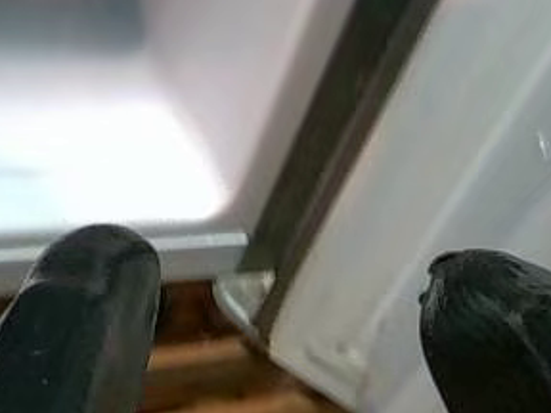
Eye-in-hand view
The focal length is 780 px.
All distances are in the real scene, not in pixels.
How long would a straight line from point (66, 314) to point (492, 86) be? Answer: Close to 17.1 cm.
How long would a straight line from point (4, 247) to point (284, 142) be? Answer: Close to 10.9 cm.
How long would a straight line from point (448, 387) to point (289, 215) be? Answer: Close to 21.5 cm.
